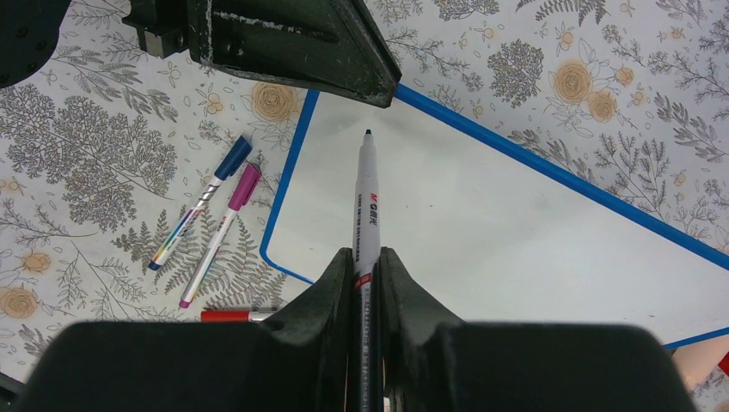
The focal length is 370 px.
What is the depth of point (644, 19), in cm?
36.7
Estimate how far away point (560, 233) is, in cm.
21.2
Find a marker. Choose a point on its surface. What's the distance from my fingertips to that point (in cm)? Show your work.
Where the fingertips would meet: at (366, 256), depth ≈ 14.9 cm
Marker: at (239, 152), depth ≈ 32.1 cm
Ahead = object depth − fingertip depth = 32.1 − 14.9 = 17.2 cm
Right of the fingertips ≈ -11.1 cm
Down from the fingertips ≈ -6.9 cm
Distance = √(ahead² + right² + down²) = √(17.2² + (-11.1)² + (-6.9)²) = 21.6 cm
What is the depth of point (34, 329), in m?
0.32
